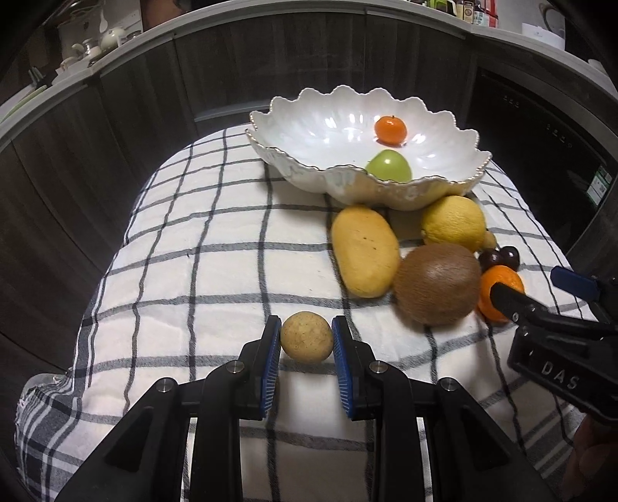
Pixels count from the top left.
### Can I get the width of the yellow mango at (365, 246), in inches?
About 2 inches.

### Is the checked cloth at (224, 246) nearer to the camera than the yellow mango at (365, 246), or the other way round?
That's the yellow mango.

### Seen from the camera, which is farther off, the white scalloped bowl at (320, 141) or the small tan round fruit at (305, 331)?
My answer is the white scalloped bowl.

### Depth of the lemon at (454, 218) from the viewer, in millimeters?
157 millimeters.

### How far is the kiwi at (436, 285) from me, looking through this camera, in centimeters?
Close to 13 centimeters.

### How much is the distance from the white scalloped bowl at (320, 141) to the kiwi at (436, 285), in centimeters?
That's roughly 26 centimeters.

